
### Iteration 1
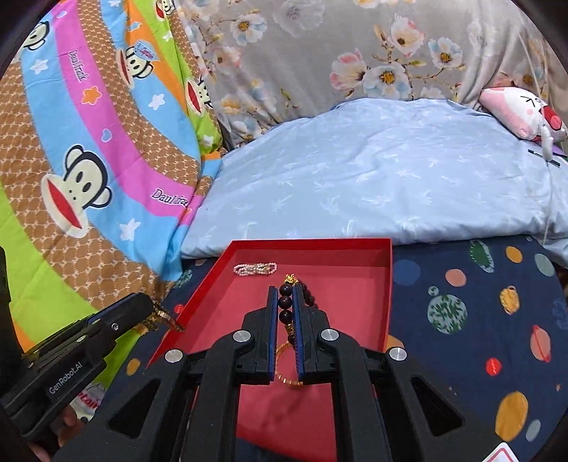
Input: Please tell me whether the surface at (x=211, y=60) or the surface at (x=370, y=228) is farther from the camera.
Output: the surface at (x=211, y=60)
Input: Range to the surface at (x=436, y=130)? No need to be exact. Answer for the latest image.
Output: 20 in

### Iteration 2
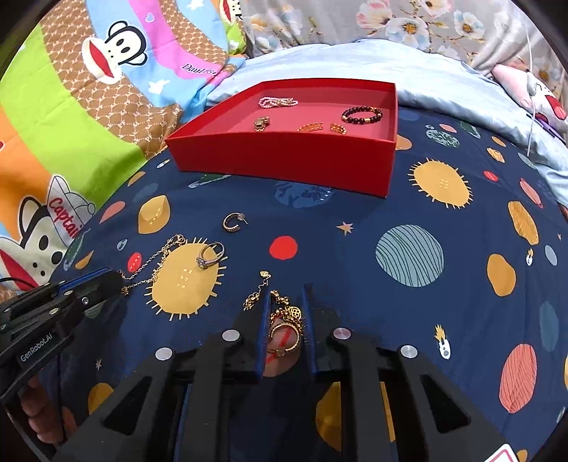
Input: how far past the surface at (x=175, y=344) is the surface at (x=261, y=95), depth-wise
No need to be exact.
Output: 9 in
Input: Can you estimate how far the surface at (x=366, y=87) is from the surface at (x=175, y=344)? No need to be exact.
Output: 16 in
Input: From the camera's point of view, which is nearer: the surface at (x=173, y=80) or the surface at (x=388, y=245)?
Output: the surface at (x=388, y=245)

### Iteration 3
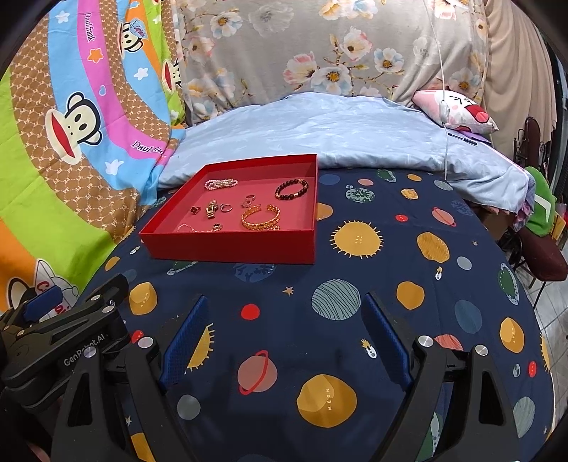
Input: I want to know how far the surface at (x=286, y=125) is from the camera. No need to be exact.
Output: 27 in
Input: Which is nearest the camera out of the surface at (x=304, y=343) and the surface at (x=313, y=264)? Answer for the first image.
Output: the surface at (x=304, y=343)
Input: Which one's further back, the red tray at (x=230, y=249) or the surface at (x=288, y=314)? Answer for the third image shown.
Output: the red tray at (x=230, y=249)

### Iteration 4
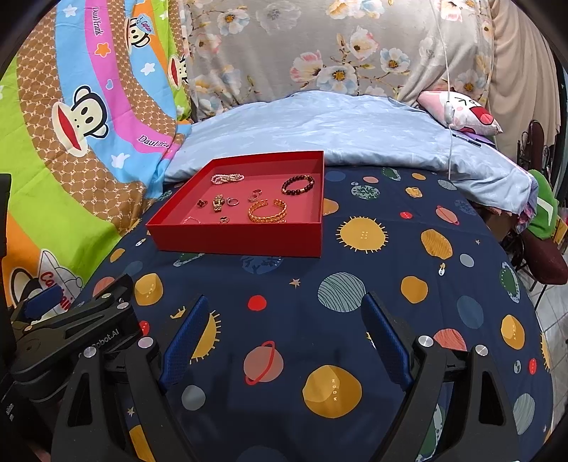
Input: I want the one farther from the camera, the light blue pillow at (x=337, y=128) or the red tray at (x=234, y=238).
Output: the light blue pillow
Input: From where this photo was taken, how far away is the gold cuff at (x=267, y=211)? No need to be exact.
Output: 13 in
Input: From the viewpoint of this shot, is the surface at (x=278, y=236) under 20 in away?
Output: yes
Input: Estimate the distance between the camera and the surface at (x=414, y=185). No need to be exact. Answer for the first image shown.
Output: 13 in
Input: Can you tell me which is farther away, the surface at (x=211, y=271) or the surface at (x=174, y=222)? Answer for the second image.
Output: the surface at (x=174, y=222)
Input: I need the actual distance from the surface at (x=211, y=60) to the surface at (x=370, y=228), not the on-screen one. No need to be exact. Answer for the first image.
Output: 41 in
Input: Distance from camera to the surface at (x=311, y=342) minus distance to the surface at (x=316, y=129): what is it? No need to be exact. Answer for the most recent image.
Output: -16 in
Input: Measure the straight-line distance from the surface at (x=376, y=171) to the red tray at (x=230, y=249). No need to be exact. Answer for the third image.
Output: 14 in
